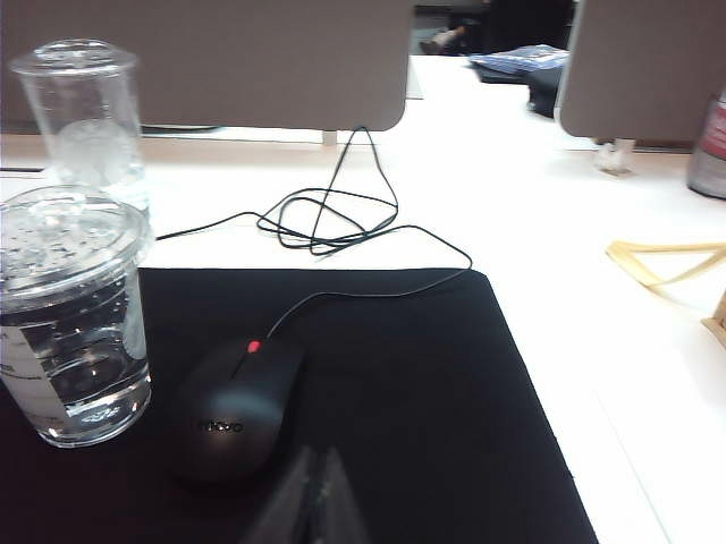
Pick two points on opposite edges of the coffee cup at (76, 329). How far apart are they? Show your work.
Real size ≈ 13.3 cm
Endpoints: (76, 186), (76, 445)
Size in the image = 445 − 186 = 259 px
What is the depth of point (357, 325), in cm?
36.0
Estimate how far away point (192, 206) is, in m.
0.53
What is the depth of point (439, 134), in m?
0.76
